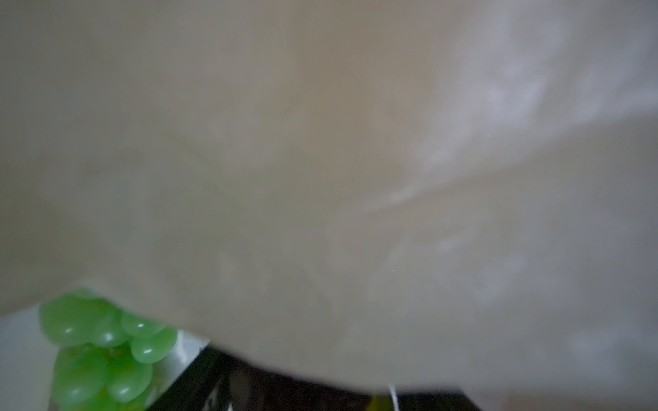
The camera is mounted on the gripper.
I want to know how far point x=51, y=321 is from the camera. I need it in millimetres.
~88 mm
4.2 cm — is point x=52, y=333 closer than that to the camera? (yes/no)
No
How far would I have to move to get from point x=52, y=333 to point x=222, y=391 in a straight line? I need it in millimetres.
~73 mm
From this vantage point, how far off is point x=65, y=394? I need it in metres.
~0.097 m
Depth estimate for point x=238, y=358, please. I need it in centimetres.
~7.9 cm
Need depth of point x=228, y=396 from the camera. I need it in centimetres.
~7.9 cm
